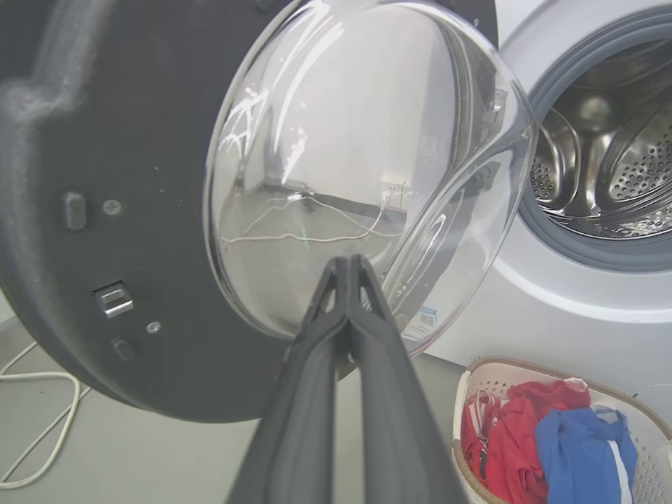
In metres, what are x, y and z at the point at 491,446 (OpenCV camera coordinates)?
(0.226, 0.286, 0.487)

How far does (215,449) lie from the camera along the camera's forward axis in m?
0.60

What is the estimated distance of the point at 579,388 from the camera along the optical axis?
0.50 meters

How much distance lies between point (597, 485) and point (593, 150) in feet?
2.20

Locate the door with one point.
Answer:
[59,139]

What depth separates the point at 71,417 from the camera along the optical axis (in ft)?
2.15

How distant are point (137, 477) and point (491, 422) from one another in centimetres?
57.5

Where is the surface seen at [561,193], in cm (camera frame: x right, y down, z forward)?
(55.8, -14.5, 80.0)

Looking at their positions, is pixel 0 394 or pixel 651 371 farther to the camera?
pixel 0 394

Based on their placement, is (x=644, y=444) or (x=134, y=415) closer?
(x=644, y=444)

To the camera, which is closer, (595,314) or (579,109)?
(595,314)

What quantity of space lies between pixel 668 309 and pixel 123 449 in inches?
35.86

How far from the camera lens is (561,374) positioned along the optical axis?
0.53m

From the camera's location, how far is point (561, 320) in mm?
542

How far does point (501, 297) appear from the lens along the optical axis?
57.1 centimetres

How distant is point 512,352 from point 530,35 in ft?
1.70

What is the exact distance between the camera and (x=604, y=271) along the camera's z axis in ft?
1.61

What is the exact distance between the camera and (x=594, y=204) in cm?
78.0
